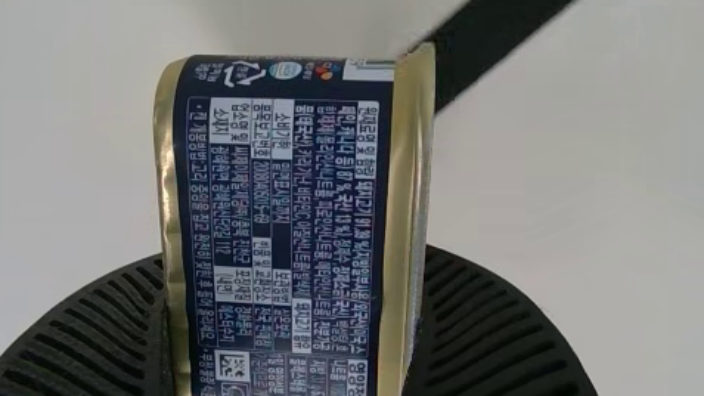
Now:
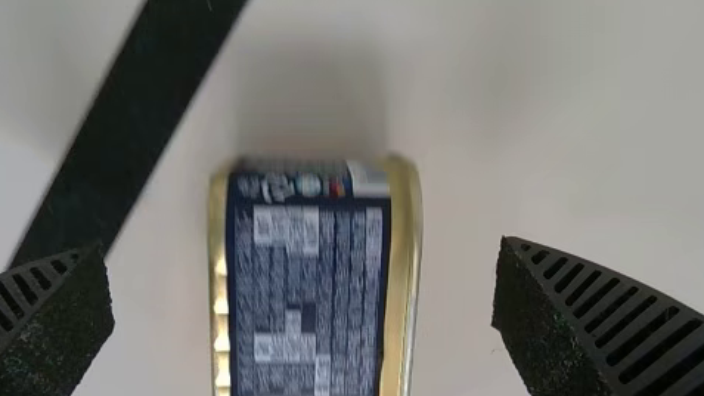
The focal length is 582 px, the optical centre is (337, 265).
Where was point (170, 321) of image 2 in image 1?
hidden
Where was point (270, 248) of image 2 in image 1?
moved
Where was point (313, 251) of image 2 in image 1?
moved
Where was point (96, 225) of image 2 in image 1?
hidden
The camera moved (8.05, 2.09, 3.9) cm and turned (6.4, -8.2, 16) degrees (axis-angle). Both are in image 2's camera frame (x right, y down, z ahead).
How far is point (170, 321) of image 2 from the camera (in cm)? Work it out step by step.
Same point in image 1: hidden, so can't triangulate
Depth by eye ≈ 17.6 cm
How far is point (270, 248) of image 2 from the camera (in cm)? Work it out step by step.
Same point in image 1: it moved, so can't triangulate
Depth by eye ≈ 13.3 cm
